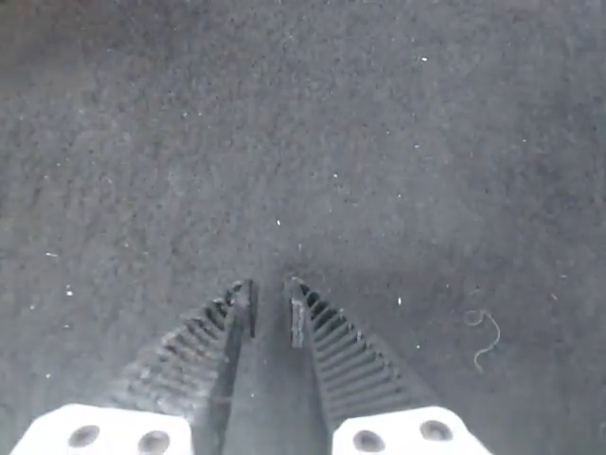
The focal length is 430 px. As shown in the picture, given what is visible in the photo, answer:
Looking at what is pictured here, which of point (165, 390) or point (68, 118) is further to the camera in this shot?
point (68, 118)

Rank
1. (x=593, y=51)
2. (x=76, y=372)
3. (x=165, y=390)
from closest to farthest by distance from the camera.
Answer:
(x=165, y=390)
(x=76, y=372)
(x=593, y=51)

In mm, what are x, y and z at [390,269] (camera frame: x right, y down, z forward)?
(30, 15, 138)

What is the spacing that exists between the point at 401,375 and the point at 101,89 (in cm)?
12.5

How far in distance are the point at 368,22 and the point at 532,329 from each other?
4.51 inches

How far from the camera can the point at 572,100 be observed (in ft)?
0.491

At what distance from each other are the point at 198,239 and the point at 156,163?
0.028 meters

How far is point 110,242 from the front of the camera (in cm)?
13.5

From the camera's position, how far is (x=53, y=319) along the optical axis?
13.2 cm

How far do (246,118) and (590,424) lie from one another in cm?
14.7

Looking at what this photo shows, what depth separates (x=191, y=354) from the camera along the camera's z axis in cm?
10.0

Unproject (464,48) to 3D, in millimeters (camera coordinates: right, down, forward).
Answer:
(57, -60, 149)

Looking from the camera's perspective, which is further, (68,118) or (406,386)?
(68,118)

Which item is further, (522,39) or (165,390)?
(522,39)

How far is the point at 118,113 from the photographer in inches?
5.52

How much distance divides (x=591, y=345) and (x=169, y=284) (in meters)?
0.136

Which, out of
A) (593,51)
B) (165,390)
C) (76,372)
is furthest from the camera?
(593,51)

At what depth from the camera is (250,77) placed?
0.144 meters

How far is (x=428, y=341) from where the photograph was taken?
0.135 meters

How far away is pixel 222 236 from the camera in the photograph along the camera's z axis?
0.137 m

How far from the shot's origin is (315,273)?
0.137m

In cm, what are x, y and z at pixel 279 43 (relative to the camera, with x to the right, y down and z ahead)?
(-0.6, -6.1, 14.6)

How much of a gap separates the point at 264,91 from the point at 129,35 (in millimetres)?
48
